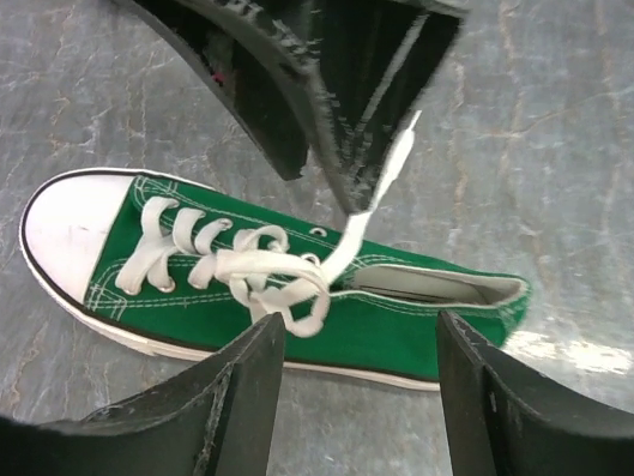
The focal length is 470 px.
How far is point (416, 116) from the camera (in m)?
0.302
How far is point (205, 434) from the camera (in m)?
0.075
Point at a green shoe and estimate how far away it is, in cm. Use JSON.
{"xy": [140, 252], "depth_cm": 21.8}
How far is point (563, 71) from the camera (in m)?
0.326
